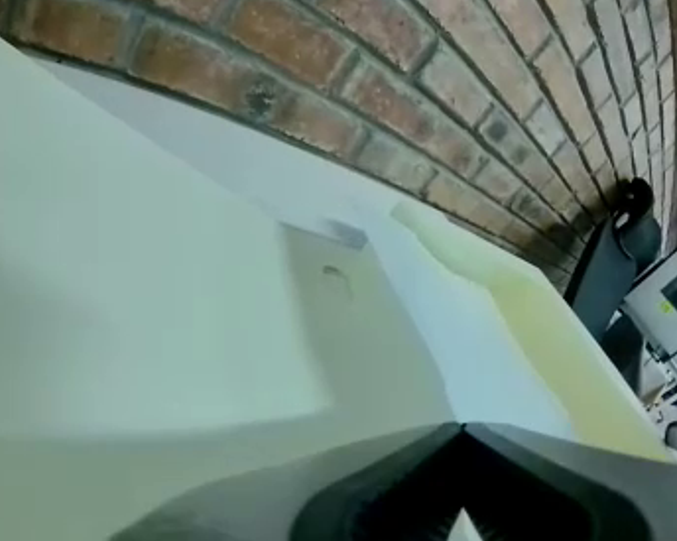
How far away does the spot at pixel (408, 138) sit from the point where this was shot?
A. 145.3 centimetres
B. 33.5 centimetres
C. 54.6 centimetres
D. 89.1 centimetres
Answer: B. 33.5 centimetres
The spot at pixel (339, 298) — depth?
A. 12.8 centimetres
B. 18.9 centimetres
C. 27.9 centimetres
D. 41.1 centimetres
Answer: B. 18.9 centimetres
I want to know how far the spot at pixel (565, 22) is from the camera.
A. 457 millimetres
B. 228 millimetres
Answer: B. 228 millimetres
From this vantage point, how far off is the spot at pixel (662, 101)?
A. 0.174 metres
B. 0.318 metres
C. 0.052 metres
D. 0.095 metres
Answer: B. 0.318 metres
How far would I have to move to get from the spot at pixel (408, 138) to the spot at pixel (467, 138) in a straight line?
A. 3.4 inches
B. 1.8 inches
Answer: A. 3.4 inches
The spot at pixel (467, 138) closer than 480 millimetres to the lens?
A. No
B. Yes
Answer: B. Yes
